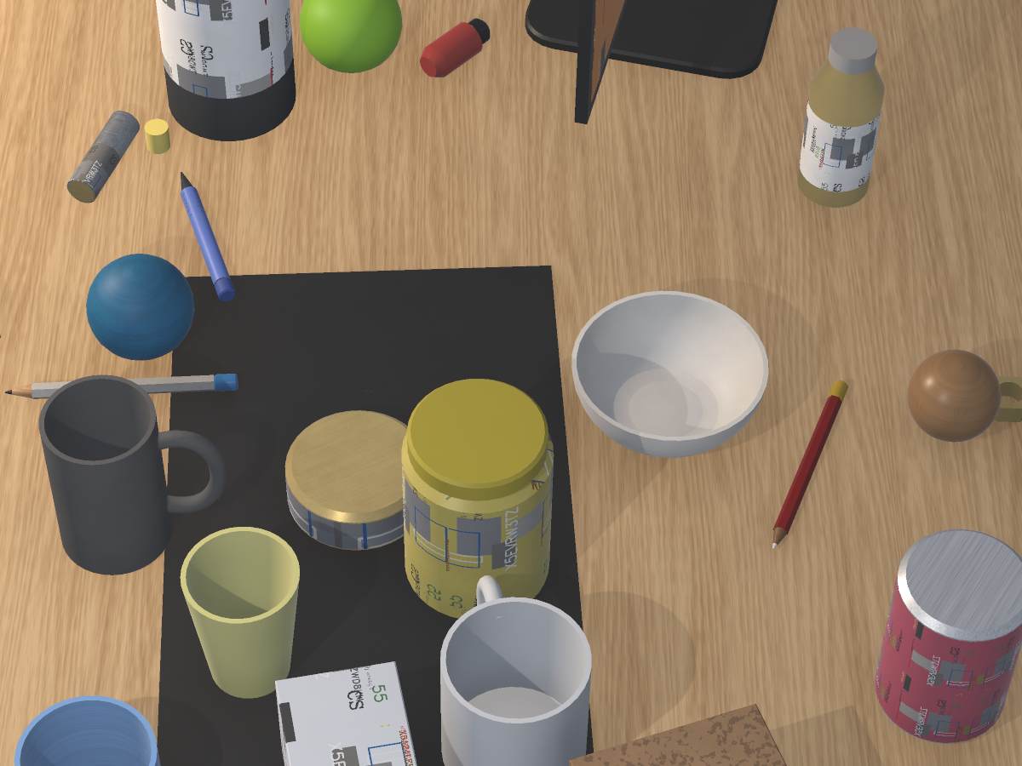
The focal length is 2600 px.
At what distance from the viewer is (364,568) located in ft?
5.025

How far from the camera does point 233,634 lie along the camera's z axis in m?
1.409

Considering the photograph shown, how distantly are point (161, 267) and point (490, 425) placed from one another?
0.908ft

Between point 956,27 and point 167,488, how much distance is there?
2.207ft

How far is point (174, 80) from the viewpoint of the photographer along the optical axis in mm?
1742

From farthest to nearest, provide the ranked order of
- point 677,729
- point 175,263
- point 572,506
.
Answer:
1. point 175,263
2. point 572,506
3. point 677,729

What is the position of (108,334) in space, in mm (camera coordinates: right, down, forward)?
(-247, -30, 1594)

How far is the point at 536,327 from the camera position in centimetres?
165.5

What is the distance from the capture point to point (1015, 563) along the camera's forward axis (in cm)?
140.7

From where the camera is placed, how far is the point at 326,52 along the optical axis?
5.815 ft

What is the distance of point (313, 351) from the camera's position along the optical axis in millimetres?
1640

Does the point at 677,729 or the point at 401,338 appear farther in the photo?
the point at 401,338

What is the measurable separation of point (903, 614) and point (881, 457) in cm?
21.0

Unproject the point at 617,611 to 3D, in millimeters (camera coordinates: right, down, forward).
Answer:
(62, 134, 1517)

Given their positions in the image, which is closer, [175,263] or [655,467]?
[655,467]

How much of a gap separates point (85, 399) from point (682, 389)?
0.374m

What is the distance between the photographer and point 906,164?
175.7cm
